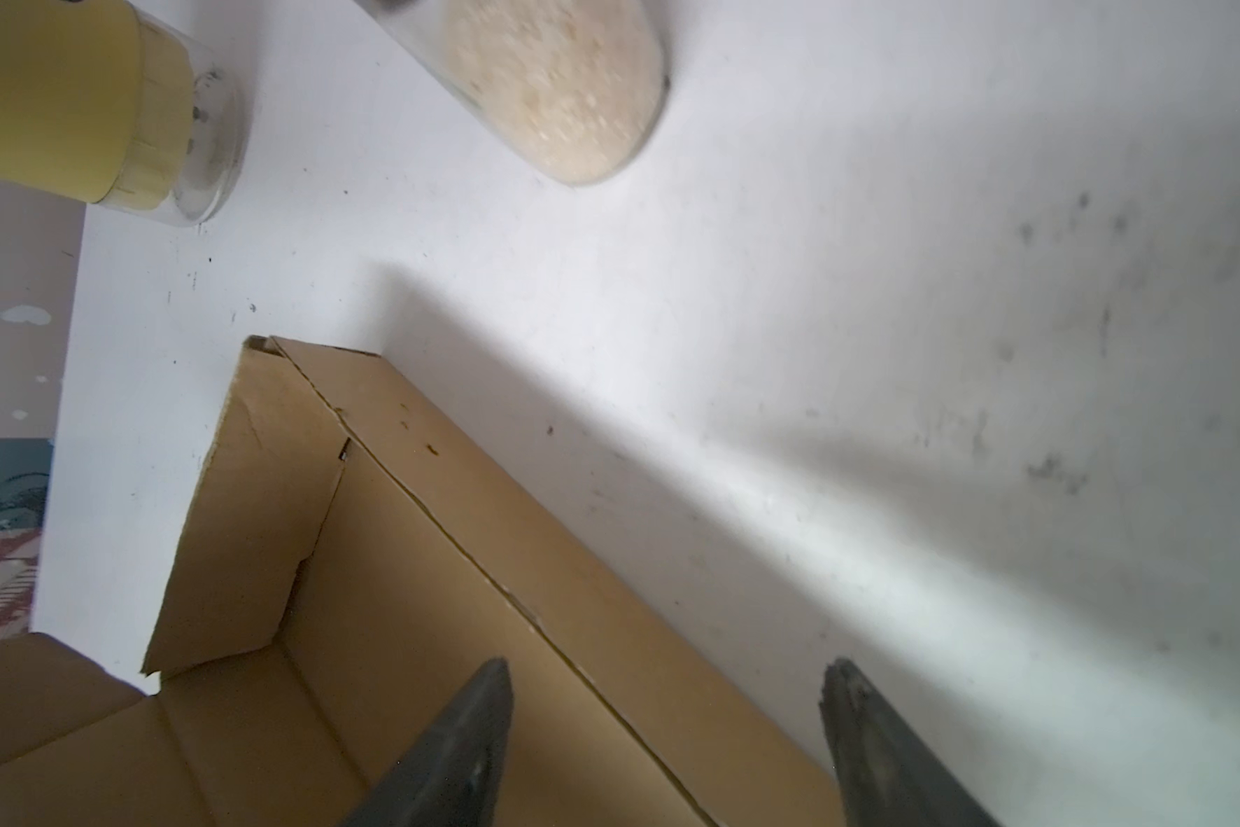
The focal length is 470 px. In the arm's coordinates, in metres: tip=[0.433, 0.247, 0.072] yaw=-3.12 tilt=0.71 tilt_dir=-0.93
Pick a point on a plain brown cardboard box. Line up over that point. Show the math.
Plain brown cardboard box: pixel (371, 564)
Where the gripper would land: (747, 604)
Gap right in the picture ~ -0.182 m
Gap up in the picture ~ -0.004 m
Picture right, in the arm's axes = (cos(yaw), sin(yaw)) = (cos(-3.12), sin(-3.12)) = (-1.000, -0.022)
Picture up, in the arm's axes = (-sin(yaw), cos(yaw)) = (0.022, -1.000)
Move = gap right * picture right + gap up * picture up = -0.182 * (-1.000, -0.022) + (-0.004) * (0.022, -1.000) = (0.182, 0.008) m
Goal = tip + move = (0.433, 0.247) + (0.182, 0.008) = (0.615, 0.255) m
Distance to move = sqrt(0.182**2 + 0.008**2) = 0.182 m
Lined up before the move (within 0.02 m)? 0.182 >= 0.02, so no
